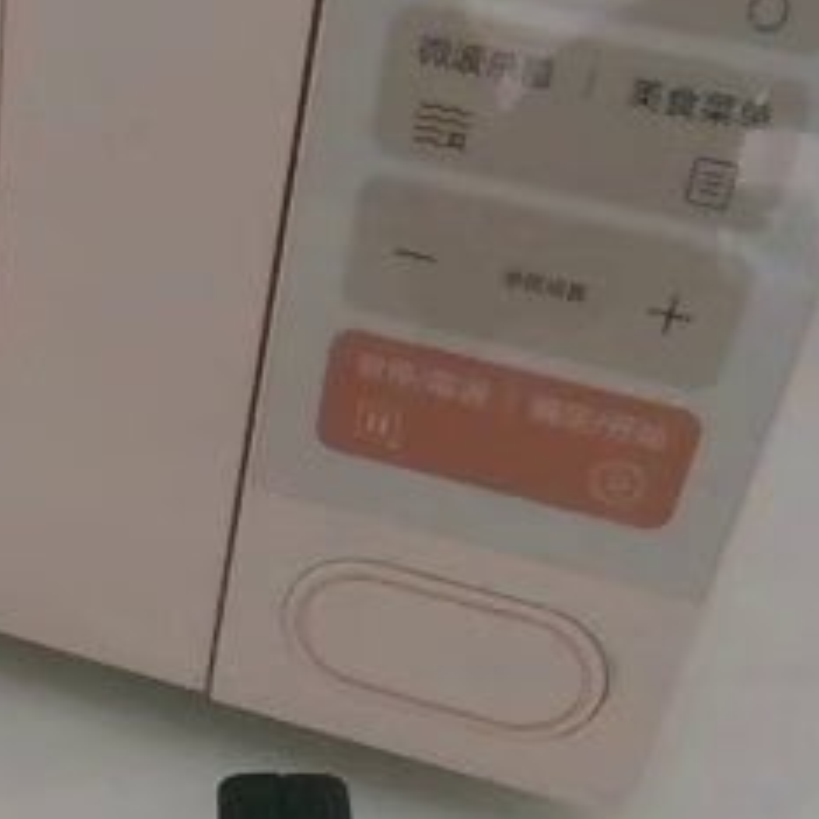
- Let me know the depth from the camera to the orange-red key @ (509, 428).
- 22.4 cm, roughly.
